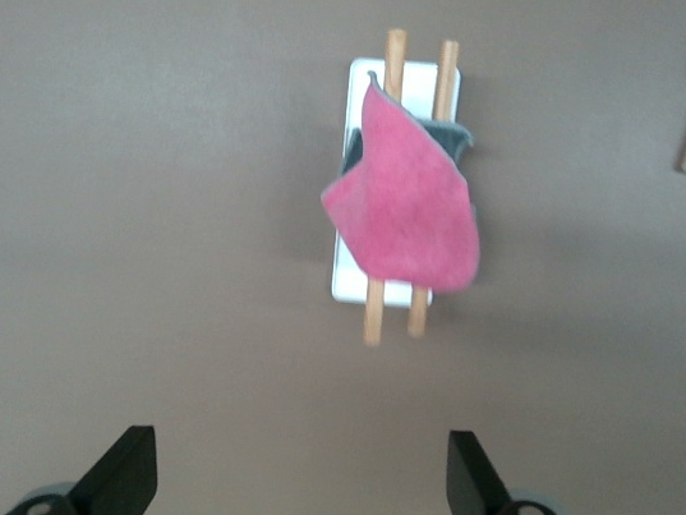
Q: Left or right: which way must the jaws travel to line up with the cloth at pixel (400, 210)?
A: right
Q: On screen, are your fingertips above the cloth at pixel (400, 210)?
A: no
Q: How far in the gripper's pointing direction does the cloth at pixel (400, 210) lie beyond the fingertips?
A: about 8.9 in
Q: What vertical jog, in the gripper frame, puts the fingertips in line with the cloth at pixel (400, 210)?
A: up: 3.5 in
